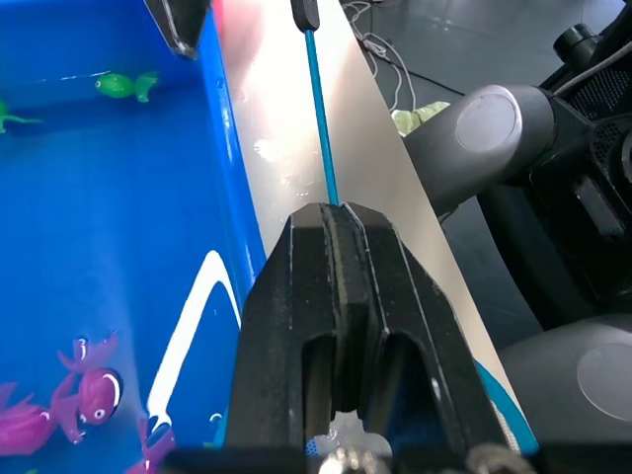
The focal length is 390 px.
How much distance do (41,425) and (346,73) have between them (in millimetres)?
305

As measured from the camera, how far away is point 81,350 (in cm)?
19.5

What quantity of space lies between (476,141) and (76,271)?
1.179 feet

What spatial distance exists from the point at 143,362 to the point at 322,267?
167 mm

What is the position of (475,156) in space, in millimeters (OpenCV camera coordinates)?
(158, -79, 391)

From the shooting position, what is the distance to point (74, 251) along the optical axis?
21.9 centimetres

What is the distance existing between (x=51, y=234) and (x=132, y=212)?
0.154 ft

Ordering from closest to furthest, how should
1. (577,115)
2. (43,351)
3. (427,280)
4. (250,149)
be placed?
1. (427,280)
2. (43,351)
3. (250,149)
4. (577,115)

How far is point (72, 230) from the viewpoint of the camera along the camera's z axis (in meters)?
0.224

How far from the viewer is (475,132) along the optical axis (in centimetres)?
39.0

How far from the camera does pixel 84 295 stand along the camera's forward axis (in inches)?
8.20

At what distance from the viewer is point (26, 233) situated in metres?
0.223

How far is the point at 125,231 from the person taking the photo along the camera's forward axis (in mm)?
225

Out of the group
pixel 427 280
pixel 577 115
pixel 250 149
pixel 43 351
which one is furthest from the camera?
pixel 577 115

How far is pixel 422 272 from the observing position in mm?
65

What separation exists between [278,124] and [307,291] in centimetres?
25.2

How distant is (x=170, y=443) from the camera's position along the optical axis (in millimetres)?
179

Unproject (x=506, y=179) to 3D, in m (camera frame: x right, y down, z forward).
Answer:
(0.200, -0.059, 0.414)

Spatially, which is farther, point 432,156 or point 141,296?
point 432,156

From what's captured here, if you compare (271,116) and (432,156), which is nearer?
(271,116)

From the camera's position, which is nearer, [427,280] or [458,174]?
[427,280]

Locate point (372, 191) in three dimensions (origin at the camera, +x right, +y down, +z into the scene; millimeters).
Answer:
(38, -31, 274)

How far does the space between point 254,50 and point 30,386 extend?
284mm
